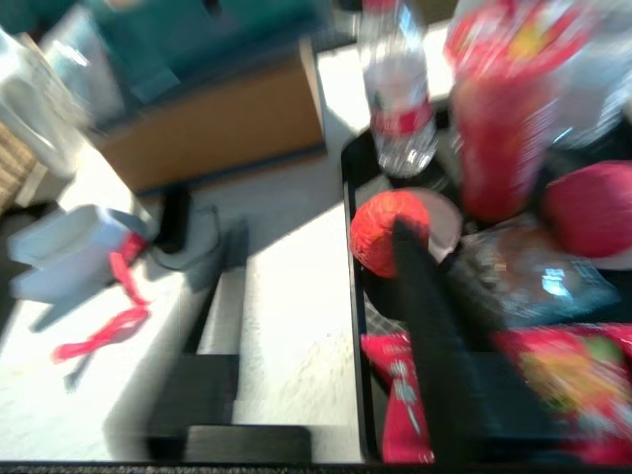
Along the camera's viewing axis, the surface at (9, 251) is 65.2 centimeters out.
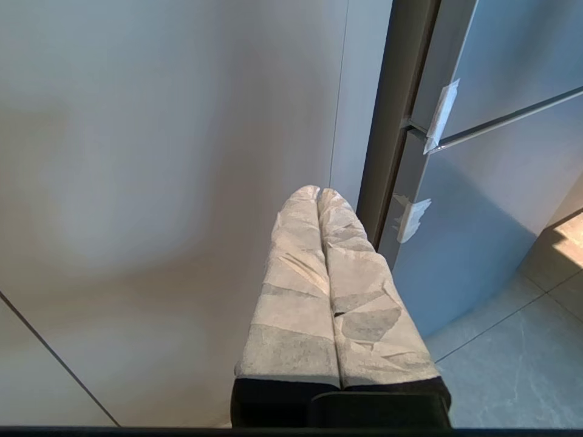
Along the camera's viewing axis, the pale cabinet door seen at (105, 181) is 41.7 centimeters out.
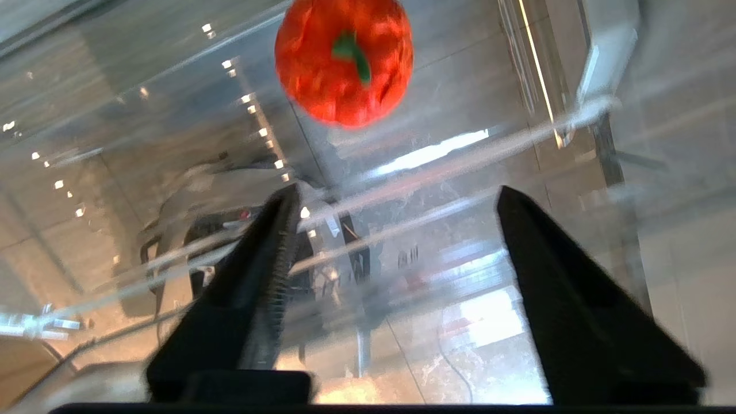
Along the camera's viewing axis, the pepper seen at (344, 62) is 17.3 centimeters out.
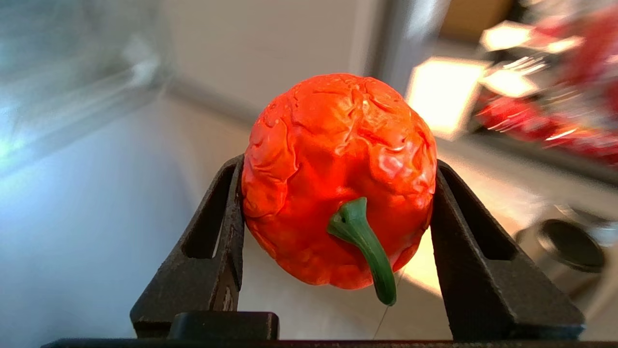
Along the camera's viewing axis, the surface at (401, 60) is 35.2 centimeters out.
